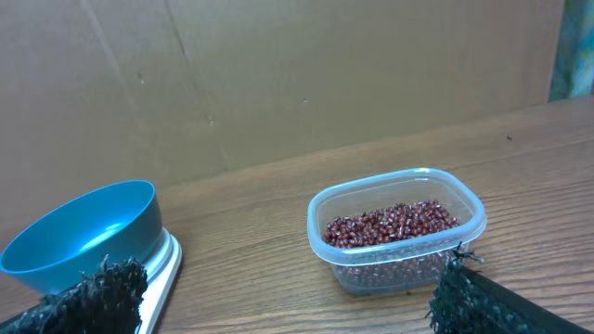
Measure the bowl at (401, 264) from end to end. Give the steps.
True size ~ 15.1 cm
Edge pixels: (313, 249), (484, 211)
Apparent size = sqrt((484 - 313)**2 + (249 - 211)**2) = 175 px
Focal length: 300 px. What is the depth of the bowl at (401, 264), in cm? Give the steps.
Distance from the camera = focal length * true size / apparent size = 300 * 15.1 / 175 = 25.9 cm
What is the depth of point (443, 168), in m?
0.465
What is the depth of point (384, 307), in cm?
28.0
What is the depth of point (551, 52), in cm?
54.6
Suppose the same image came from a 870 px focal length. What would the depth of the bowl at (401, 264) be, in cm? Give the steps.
Distance from the camera = focal length * true size / apparent size = 870 * 15.1 / 175 = 75.1 cm
